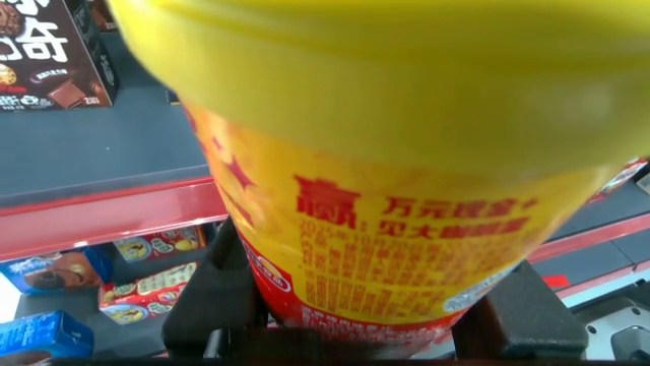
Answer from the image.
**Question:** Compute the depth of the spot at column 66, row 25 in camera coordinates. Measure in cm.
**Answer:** 26.0 centimeters.

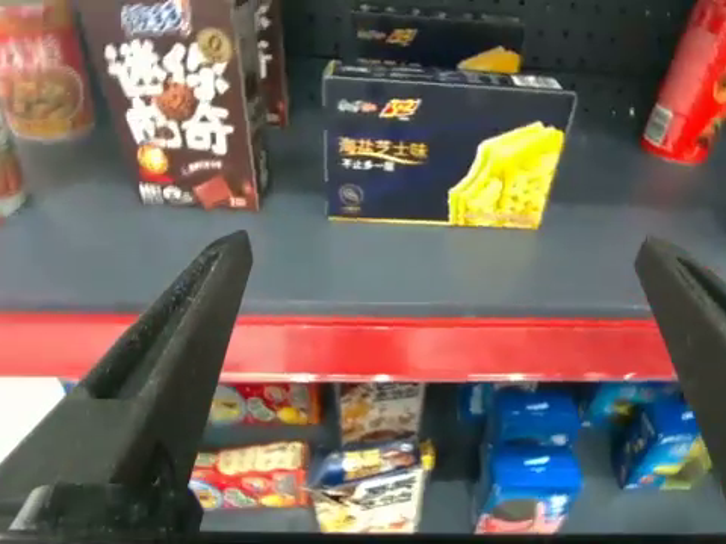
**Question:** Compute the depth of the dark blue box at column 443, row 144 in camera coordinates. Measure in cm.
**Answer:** 33.4 centimeters.

